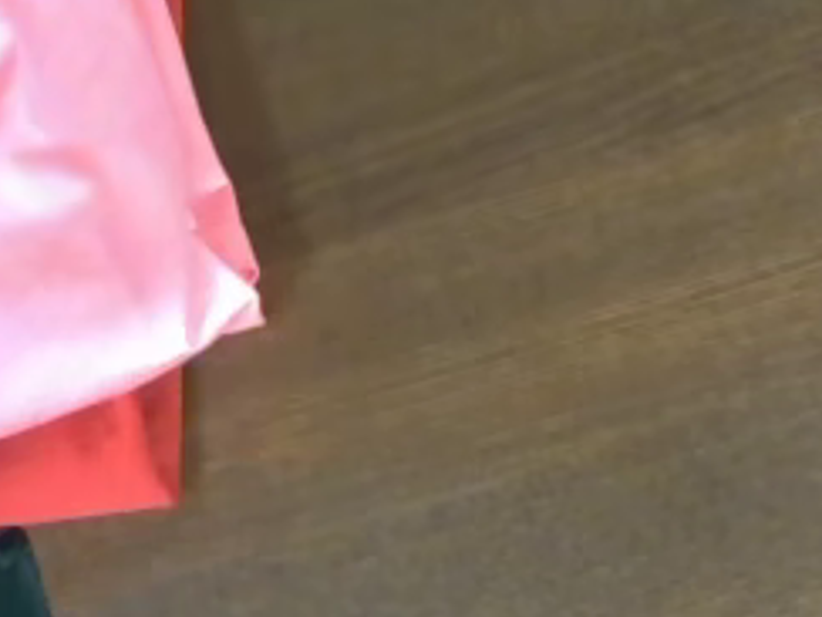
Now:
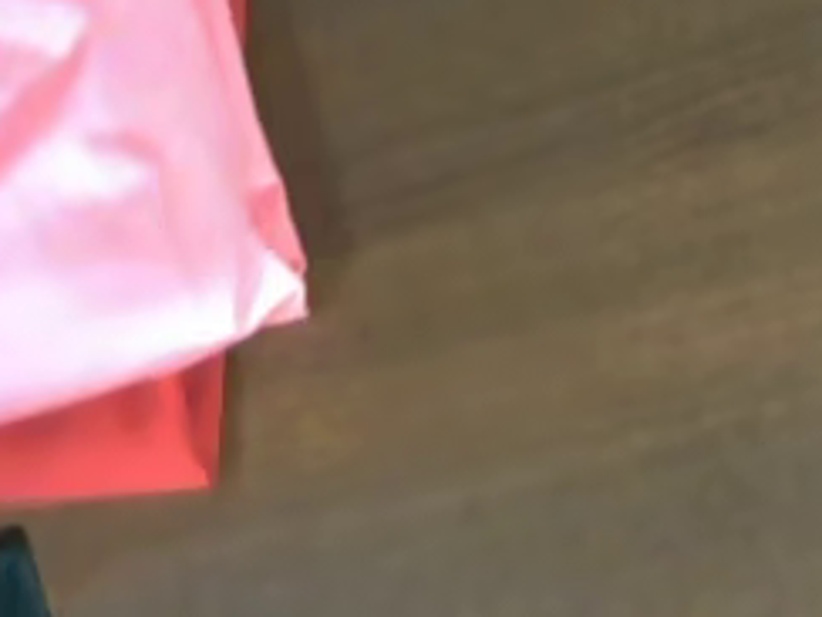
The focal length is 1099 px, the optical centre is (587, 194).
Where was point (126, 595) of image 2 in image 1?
[93, 615]
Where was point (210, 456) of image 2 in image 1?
[172, 474]
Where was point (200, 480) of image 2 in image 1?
[162, 499]
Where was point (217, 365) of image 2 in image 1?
[174, 379]
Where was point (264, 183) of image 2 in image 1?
[211, 187]
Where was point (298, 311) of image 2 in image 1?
[253, 320]
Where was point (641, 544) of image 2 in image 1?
[611, 543]
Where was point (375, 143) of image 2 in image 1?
[325, 138]
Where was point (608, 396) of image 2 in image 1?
[572, 393]
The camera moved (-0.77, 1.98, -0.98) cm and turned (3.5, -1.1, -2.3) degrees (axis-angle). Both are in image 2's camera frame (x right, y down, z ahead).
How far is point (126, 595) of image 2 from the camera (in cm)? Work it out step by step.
Match in image 1: (93, 615)
Lens distortion: small
Corrected for the turn = (93, 615) rotated by (-3.5, 1.1, 2.3) degrees = (88, 670)
Shift in y = 670 - 595 = 75 px
Pixels from centre = 670 - 194 = 476 px
Depth = (focal length × move down - pixels from centre × move ahead) / shift = (1099 × 1.98 - 476 × (-0.98)) / 75 = (2176.02 - (-466.48)) / 75 = 2642.5 / 75 = 35.2 cm
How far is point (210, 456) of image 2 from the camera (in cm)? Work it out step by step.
Match in image 1: (172, 474)
Lens distortion: small
Corrected for the turn = (172, 474) rotated by (-3.5, 1.1, 2.3) degrees = (177, 528)
Shift in y = 528 - 456 = 72 px
Pixels from centre = 528 - 194 = 334 px
Depth = (focal length × move down - pixels from centre × move ahead) / shift = (1099 × 1.98 - 334 × (-0.98)) / 72 = (2176.02 - (-327.32)) / 72 = 2503.34 / 72 = 34.8 cm
